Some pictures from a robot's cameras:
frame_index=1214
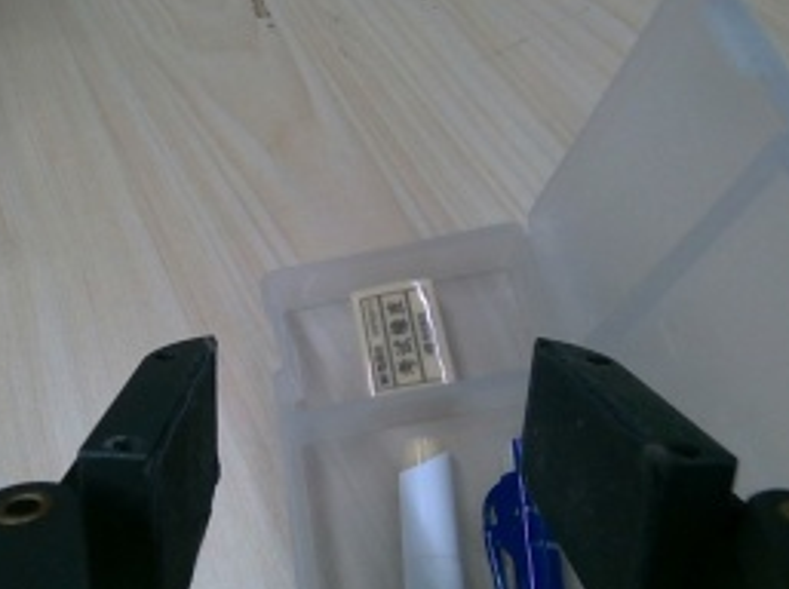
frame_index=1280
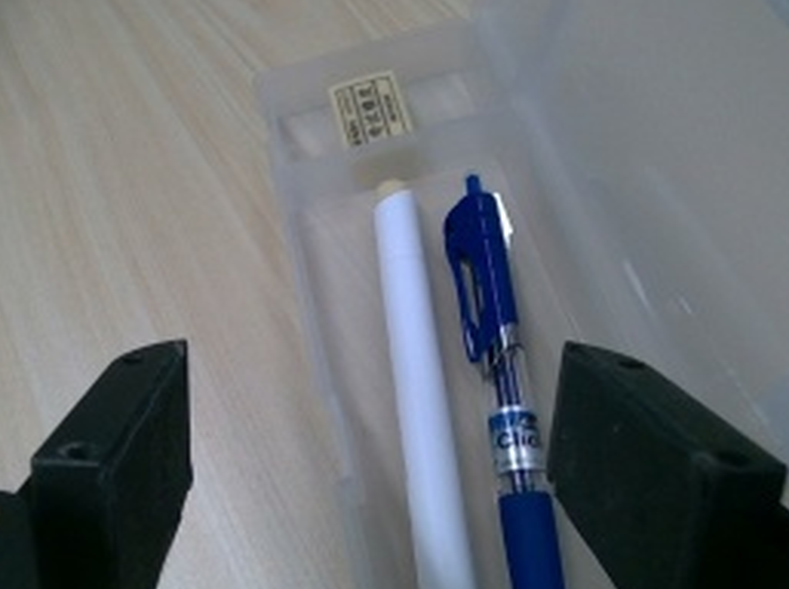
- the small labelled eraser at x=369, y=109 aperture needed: 20 millimetres
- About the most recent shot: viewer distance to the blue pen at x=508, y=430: 155 millimetres
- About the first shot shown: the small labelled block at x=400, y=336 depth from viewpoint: 174 millimetres
